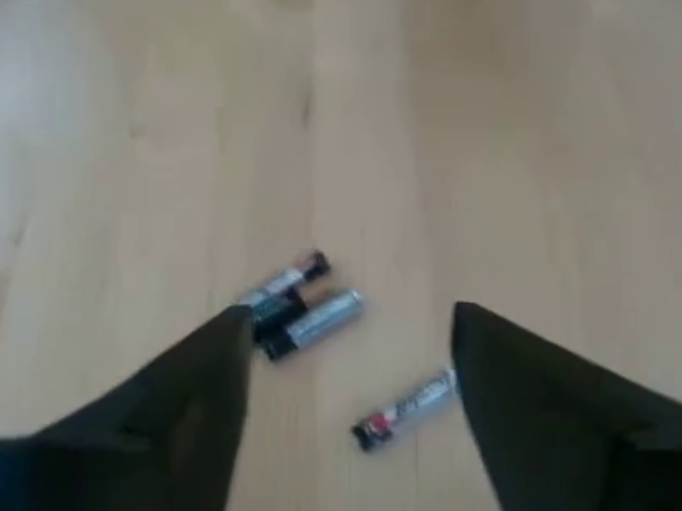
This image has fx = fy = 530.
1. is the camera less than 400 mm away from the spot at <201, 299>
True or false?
True.
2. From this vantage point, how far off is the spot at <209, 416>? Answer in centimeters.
Roughly 7.2 cm.
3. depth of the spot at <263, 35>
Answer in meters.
0.283 m.
